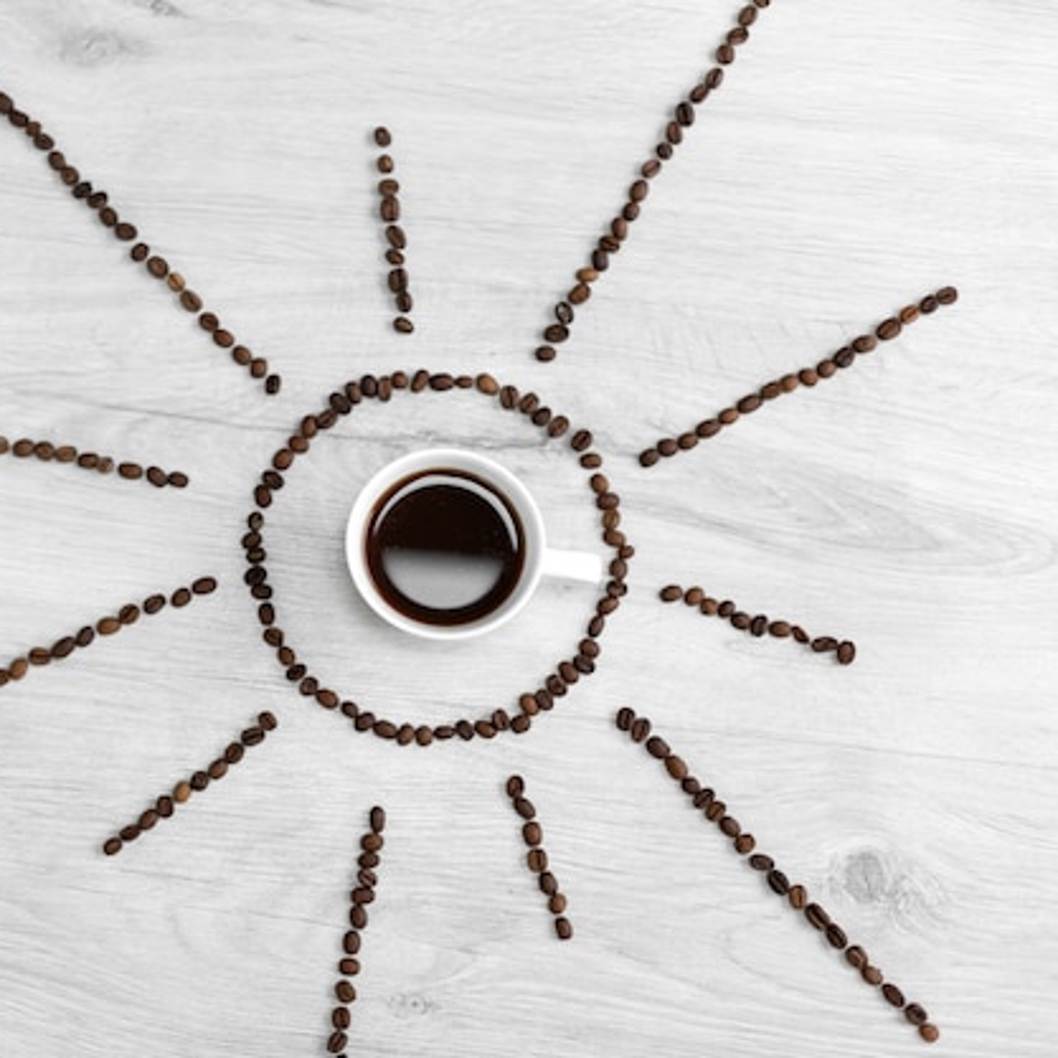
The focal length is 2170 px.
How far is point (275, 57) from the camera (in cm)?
95.6
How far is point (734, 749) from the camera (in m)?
0.931
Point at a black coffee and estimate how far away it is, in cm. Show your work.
Location: (445, 546)
Edges: (371, 516), (518, 579)
Apparent size = √((518 − 371)² + (579 − 516)²) = 160 px
Actual size ≈ 6.8 cm
Depth = focal length × actual size ÷ apparent size = 2170 × 6.8 ÷ 160 = 92.2 cm
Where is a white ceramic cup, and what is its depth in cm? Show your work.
Location: (473, 582)
Edges: (348, 526), (600, 577)
Apparent size = √((600 − 348)² + (577 − 526)²) = 257 px
Actual size ≈ 10.7 cm
Depth = focal length × actual size ÷ apparent size = 2170 × 10.7 ÷ 257 = 90.3 cm
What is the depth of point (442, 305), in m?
0.944
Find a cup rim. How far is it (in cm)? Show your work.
Location: (447, 463)
Edges: (348, 523), (544, 554)
Apparent size = √((544 − 348)² + (554 − 523)²) = 198 px
Actual size ≈ 8.2 cm
Depth = focal length × actual size ÷ apparent size = 2170 × 8.2 ÷ 198 = 89.9 cm
